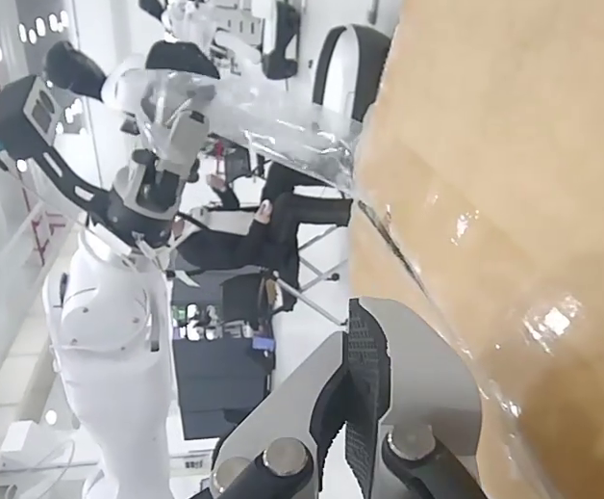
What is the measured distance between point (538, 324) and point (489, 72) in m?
0.072

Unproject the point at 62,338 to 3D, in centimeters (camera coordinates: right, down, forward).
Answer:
(-22.4, 8.4, 44.2)

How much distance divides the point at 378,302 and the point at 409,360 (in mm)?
23

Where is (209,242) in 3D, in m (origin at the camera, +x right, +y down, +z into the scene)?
(-0.436, -0.021, 2.217)

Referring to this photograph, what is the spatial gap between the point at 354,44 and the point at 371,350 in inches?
80.54

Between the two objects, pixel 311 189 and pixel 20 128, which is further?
pixel 311 189

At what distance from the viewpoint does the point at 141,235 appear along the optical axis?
408 mm

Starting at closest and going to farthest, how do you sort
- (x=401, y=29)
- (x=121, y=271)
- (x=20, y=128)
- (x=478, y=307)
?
(x=478, y=307) < (x=401, y=29) < (x=20, y=128) < (x=121, y=271)

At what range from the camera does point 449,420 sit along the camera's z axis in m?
0.092

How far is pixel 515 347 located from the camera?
0.336ft

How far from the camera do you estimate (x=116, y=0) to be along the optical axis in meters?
6.407

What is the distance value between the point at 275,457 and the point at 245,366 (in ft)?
18.458

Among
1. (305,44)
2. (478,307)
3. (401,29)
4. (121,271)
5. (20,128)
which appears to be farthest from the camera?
(305,44)

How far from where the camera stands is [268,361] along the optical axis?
5.459 metres

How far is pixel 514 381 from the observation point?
0.101 metres

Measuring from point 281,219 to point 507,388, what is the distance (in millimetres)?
2177

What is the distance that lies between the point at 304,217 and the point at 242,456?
7.278ft

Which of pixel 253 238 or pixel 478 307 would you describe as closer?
pixel 478 307

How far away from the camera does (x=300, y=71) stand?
164.97 inches

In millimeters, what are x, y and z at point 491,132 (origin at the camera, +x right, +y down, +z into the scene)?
(50, -31, 125)

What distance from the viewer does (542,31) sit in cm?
10.9

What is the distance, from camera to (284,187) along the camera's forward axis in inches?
95.26

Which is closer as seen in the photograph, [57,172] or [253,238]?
[57,172]
